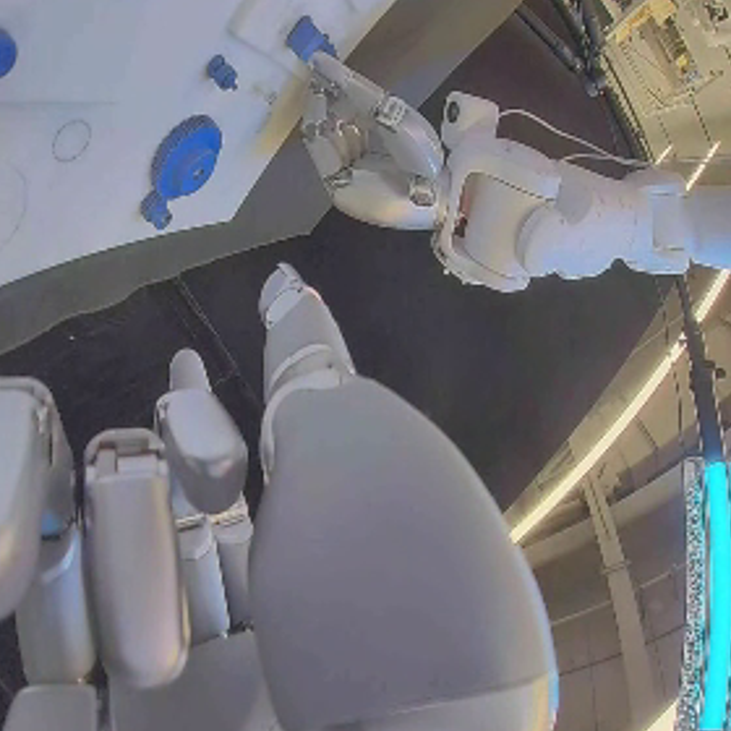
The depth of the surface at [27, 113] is ten centimetres.
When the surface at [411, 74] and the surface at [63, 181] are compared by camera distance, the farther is the surface at [411, 74].
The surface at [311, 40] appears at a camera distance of twenty-two centimetres.
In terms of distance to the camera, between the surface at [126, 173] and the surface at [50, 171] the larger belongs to the surface at [126, 173].
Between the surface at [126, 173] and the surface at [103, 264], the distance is nine centimetres.
